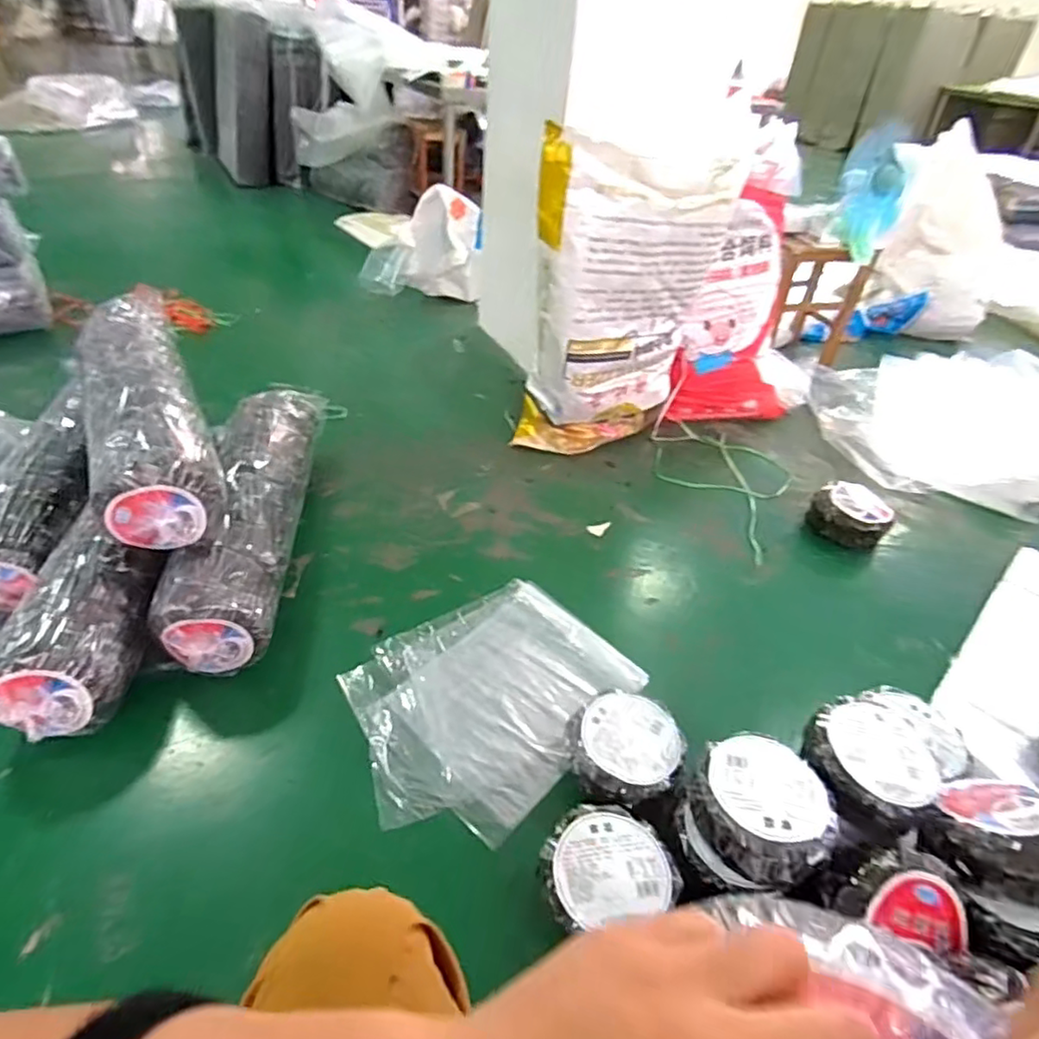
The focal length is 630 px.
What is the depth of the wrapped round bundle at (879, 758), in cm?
91.8
